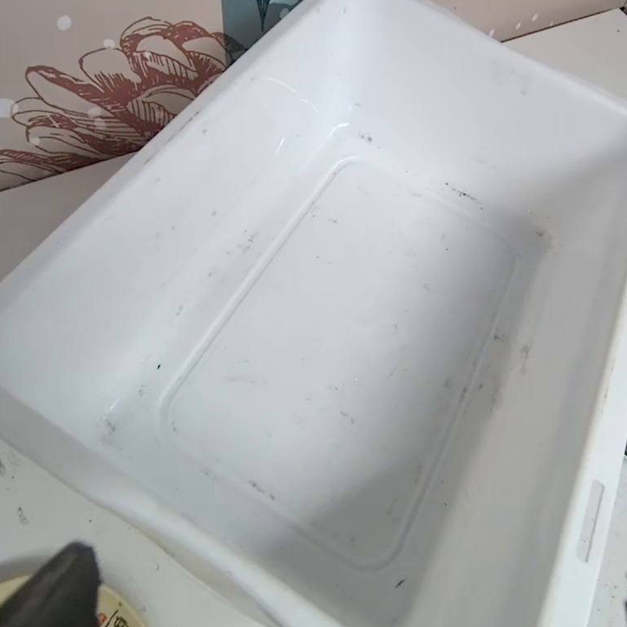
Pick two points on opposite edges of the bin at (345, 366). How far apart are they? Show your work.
Physical size: about 31.8 cm
Edges: (144, 149), (616, 483)
Apparent size = sqrt((616 - 144)^2 + (483 - 149)^2) = 578 px
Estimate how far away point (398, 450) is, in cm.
41.2
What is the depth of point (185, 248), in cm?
40.6
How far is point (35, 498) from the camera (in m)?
0.360
